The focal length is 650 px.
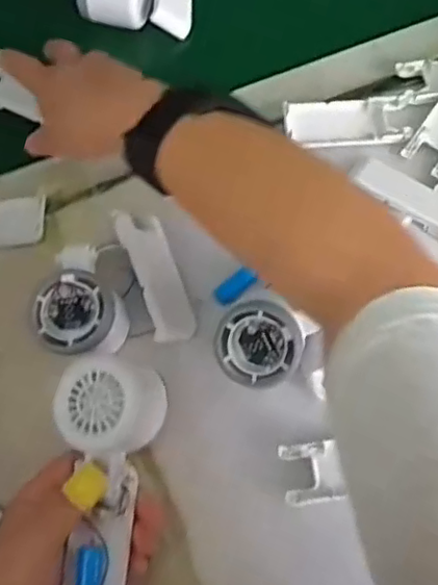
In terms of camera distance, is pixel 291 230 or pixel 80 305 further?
pixel 80 305

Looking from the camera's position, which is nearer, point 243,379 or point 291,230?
point 291,230

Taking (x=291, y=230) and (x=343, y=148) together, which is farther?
(x=343, y=148)

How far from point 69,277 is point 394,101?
30.2 cm

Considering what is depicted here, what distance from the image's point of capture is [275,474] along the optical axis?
443mm

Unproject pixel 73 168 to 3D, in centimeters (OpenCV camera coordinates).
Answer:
(-11.4, -9.8, 51.3)

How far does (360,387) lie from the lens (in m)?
0.28

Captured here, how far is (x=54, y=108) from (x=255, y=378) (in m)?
0.24

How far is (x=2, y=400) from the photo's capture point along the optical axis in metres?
0.47

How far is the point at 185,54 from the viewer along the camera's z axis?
887 millimetres

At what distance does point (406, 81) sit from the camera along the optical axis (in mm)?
541

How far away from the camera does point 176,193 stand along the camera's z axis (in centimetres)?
37.8

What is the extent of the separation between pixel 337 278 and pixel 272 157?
0.258ft

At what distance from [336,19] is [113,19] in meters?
0.46

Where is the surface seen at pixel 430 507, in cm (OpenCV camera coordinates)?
(7.4, 7.5, 22.8)

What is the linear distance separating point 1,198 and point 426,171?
337 millimetres

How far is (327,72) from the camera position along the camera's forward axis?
0.57 m

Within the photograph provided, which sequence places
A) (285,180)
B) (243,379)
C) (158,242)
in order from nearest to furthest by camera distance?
1. (285,180)
2. (243,379)
3. (158,242)

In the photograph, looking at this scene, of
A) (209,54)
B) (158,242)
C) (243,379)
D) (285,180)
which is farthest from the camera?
(209,54)

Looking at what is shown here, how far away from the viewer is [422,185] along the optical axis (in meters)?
0.51

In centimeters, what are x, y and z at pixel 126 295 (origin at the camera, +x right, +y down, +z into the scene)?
(-6.9, 0.1, 49.1)

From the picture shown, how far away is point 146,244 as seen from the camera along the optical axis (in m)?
0.48

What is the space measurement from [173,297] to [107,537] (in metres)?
0.16
